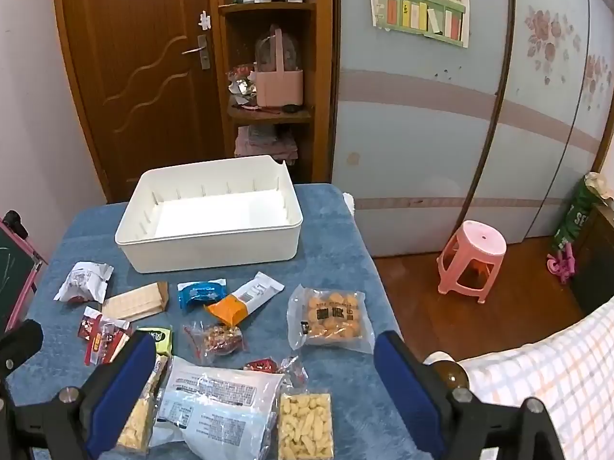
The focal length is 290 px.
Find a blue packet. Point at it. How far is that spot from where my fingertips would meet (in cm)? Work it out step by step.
Where the fingertips would meet: pixel (266, 332), depth ≈ 12.9 cm
Blue packet: pixel (209, 292), depth ≈ 44.1 cm
Ahead = object depth - fingertip depth = 44.1 - 12.9 = 31.2 cm
Right of the fingertips ≈ -8.5 cm
Down from the fingertips ≈ 2.6 cm
Distance = sqrt(ahead^2 + right^2 + down^2) = sqrt(31.2^2 + (-8.5)^2 + 2.6^2) = 32.4 cm
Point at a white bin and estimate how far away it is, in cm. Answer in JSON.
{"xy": [227, 212], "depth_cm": 61.7}
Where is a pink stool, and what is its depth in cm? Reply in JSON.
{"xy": [475, 240], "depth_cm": 104.8}
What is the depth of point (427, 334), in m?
1.09
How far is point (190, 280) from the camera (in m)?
0.49
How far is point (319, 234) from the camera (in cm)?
55.4
